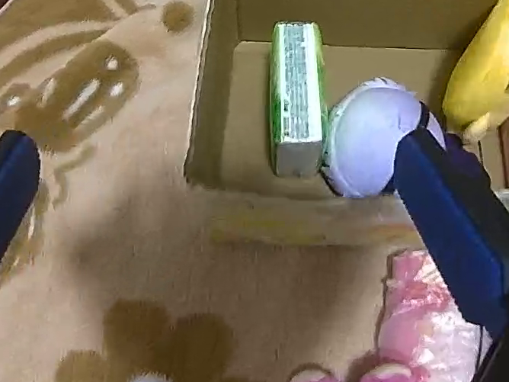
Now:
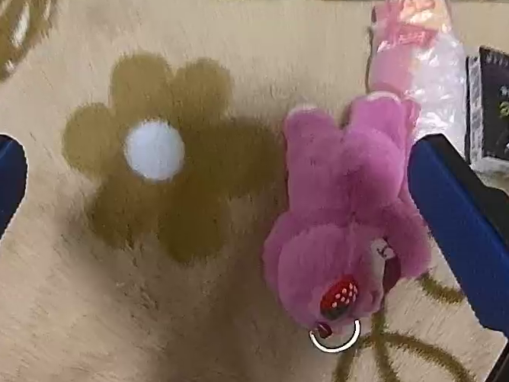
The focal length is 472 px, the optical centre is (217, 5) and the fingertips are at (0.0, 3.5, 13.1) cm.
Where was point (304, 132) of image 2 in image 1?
out of view
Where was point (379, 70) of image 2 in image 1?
[391, 335]
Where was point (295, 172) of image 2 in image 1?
out of view
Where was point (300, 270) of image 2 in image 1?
out of view
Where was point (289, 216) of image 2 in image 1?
out of view
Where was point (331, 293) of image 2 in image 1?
out of view
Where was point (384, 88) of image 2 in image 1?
[395, 357]
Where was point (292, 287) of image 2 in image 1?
out of view
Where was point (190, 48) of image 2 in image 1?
[191, 299]
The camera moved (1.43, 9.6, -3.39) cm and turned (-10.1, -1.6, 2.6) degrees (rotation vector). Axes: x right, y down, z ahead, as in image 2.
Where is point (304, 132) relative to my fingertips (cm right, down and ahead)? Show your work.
Match in image 1: out of view, so can't triangulate
Depth ≈ 22.7 cm
Right of the camera ≈ 4.4 cm
Down from the camera ≈ 6.3 cm
From the fingertips = (right, down, depth) − fingertips = (4.4, 6.3, 22.7) − (0.0, 3.5, 13.1) = (4.4, 2.8, 9.6) cm
Would closing now pinch that exact spot? no
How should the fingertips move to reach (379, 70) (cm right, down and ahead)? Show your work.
Match in image 1: (391, 335)
Lens distortion: too large to triangulate
Depth ≈ 24.8 cm
Right of the camera ≈ 8.9 cm
Down from the camera ≈ 3.6 cm
From the fingertips = (right, down, depth) − fingertips = (8.9, 3.6, 24.8) − (0.0, 3.5, 13.1) = (8.9, 0.1, 11.7) cm
Would closing now pinch that exact spot? no
